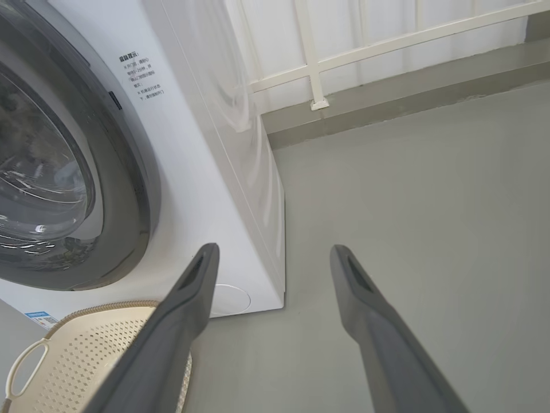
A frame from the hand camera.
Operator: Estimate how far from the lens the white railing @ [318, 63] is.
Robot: 96.1 centimeters
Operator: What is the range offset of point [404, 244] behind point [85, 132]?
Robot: 31.3 centimeters
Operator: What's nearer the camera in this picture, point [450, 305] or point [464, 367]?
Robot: point [464, 367]
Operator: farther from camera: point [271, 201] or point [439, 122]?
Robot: point [439, 122]
